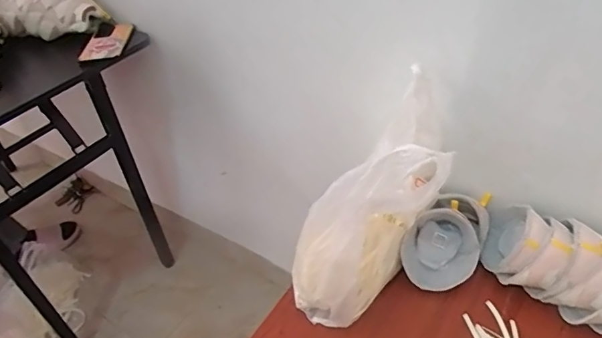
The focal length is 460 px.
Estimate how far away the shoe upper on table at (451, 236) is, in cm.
72.7
